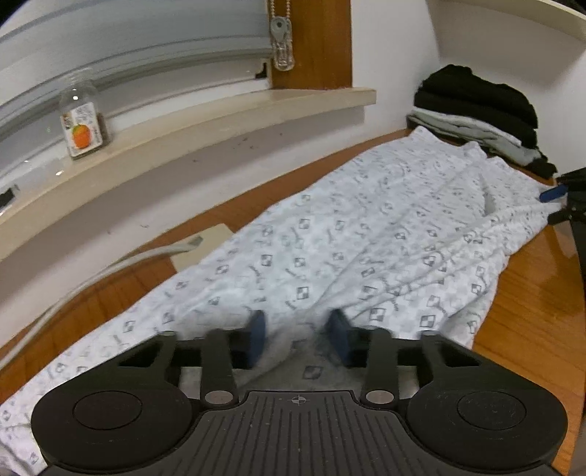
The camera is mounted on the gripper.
1. is the camera less than 300 mm away from the spot at (444, 320)
yes
2. how far is the spot at (459, 41) from the spot at (266, 119) in real life
No need to be exact.
roughly 836 mm
3. depth from camera for the spot at (128, 285)
No need to be exact.
roughly 212 mm
4. Determine whether the spot at (529, 265) is located at a distance greater than 90 mm from the camera.
yes
